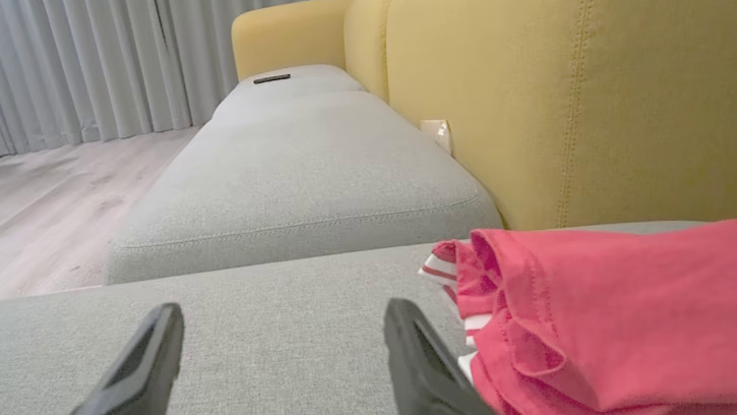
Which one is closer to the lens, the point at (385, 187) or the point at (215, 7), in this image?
the point at (385, 187)
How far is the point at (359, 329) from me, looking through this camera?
32.2 cm
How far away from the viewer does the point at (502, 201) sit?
75.0 cm
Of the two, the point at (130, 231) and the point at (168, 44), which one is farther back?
the point at (168, 44)
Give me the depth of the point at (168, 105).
364.2 cm
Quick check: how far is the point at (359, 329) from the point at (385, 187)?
40.6 cm
